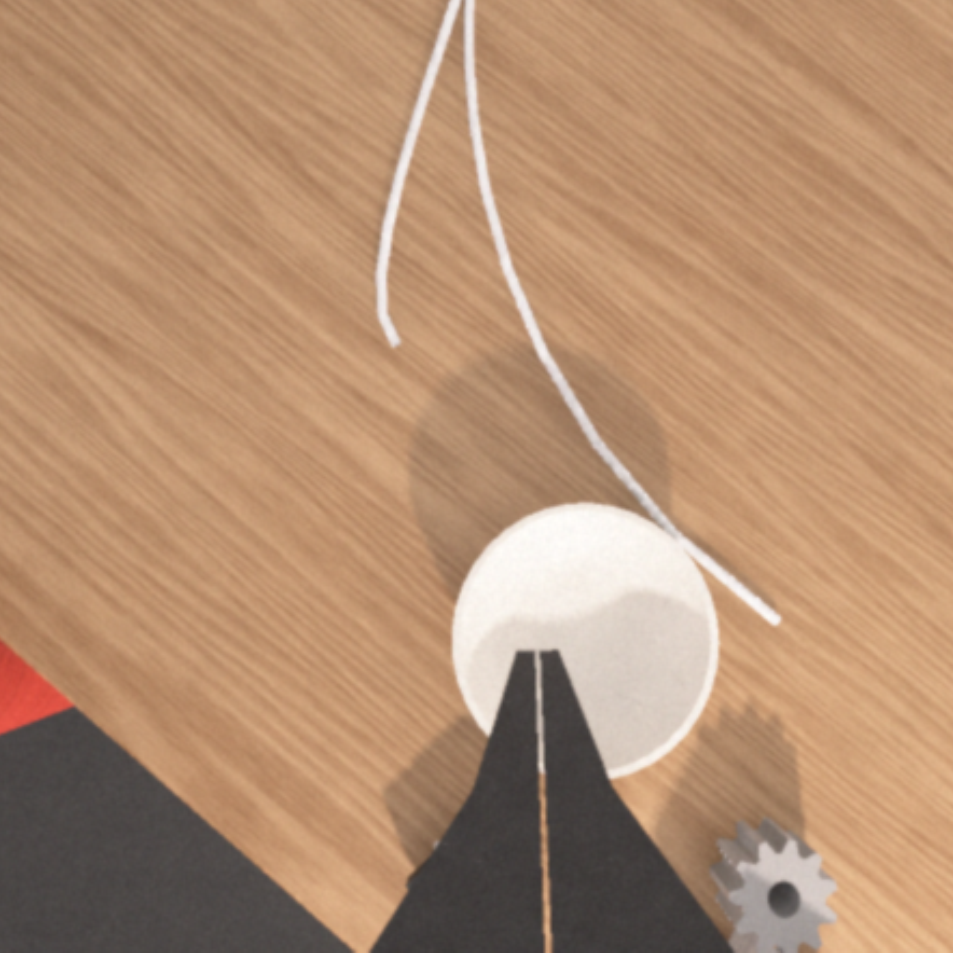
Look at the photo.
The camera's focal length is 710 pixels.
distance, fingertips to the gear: 20 cm
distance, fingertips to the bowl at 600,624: 14 cm
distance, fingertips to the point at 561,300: 20 cm
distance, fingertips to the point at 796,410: 21 cm
